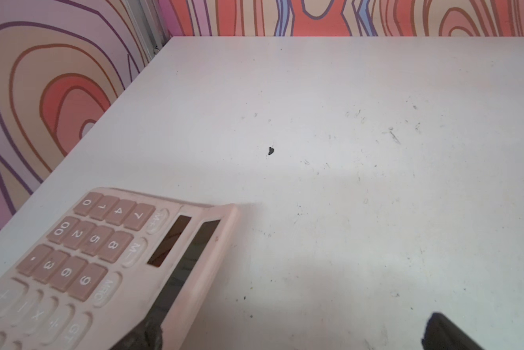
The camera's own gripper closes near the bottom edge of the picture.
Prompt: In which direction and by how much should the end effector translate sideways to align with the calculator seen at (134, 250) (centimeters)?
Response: left 9.1 centimeters

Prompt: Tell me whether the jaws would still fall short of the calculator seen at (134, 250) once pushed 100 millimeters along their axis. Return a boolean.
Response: false

